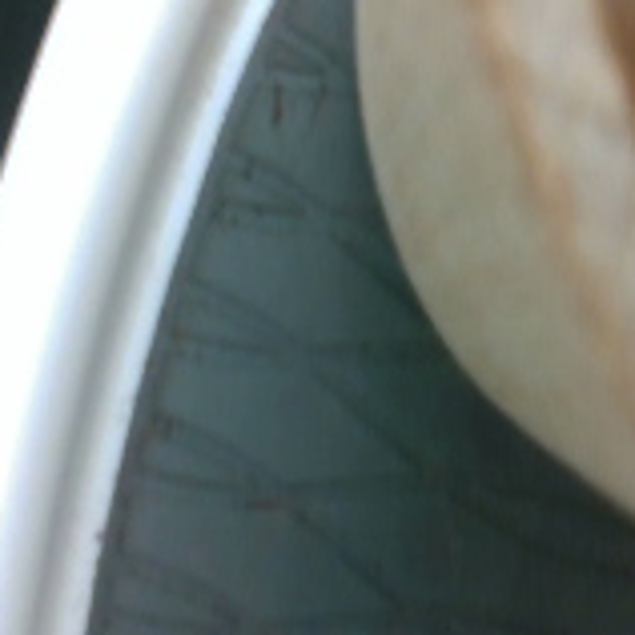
[request] Depth estimate for the surface at x=572, y=524, please. I need it in cm. Reply in plain English.
[reply] The image puts the surface at x=572, y=524 at a depth of 11 centimetres.
[request] Not the pixel distance, the real one: how far is the surface at x=2, y=419 from the surface at x=452, y=419? I need it in cm. Reply in plain English.
[reply] The surface at x=452, y=419 lies at a distance from the surface at x=2, y=419 of about 5 centimetres.
[request] Does the surface at x=460, y=524 fall at a range of less than 6 centimetres from the camera? True or false?
[reply] False
[request] What is the depth value of the surface at x=452, y=419? I need it in cm. Reply in plain English.
[reply] The surface at x=452, y=419 lies at roughly 10 centimetres from the camera.
[request] Work out how far the surface at x=2, y=419 is from the camera's viewpoint. I need it in cm. Reply in plain English.
[reply] In camera coordinates, the surface at x=2, y=419 has a depth of 10 centimetres.
[request] What's the depth of the surface at x=142, y=138 in this frame? I need it in cm. Reply in plain English.
[reply] Seen from the camera, the surface at x=142, y=138 lies at a depth of 10 centimetres.
[request] Please determine how far apart the surface at x=411, y=608 and the surface at x=62, y=616 are. I need it in cm. Reply in plain English.
[reply] Measured point to point, the surface at x=411, y=608 and the surface at x=62, y=616 are 4 centimetres apart.
